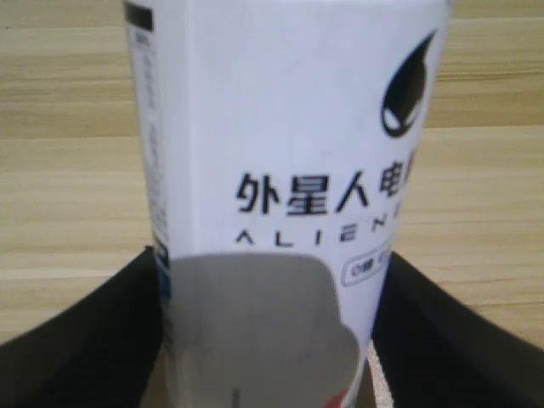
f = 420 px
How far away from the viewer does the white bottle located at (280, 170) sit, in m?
~0.068m

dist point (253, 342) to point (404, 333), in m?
~0.036m

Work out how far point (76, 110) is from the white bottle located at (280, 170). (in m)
~0.201m

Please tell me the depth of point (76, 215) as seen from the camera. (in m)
~0.204m

